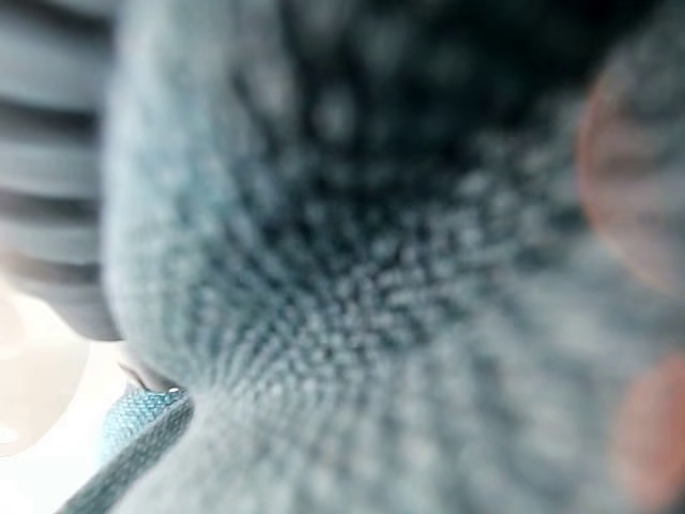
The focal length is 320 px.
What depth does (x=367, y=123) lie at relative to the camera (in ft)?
0.164

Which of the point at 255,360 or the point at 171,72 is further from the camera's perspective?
the point at 255,360

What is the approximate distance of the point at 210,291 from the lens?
0.064 metres

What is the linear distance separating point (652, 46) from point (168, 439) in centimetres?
11.0

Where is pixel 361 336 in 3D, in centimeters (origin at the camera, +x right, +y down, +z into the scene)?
(0.5, 1.3, 6.2)

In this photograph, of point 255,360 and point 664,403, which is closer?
point 664,403

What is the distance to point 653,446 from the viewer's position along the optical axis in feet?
0.151

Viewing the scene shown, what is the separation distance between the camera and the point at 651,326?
1.93 inches

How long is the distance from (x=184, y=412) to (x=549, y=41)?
0.320ft

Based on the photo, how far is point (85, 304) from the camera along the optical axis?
2.91 inches

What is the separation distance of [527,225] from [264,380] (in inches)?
2.26

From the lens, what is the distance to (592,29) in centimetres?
4.7

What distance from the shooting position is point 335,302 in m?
0.062

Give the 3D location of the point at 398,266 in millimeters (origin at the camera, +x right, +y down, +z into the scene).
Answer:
(12, -1, 62)

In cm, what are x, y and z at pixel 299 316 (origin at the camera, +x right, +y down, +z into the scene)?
(-0.7, 0.9, 6.3)

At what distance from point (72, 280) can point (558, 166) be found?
0.323 feet

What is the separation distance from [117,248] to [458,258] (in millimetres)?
67

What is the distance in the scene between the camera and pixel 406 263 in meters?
0.062

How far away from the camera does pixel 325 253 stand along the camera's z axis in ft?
0.198

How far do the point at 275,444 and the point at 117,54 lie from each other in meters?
0.065
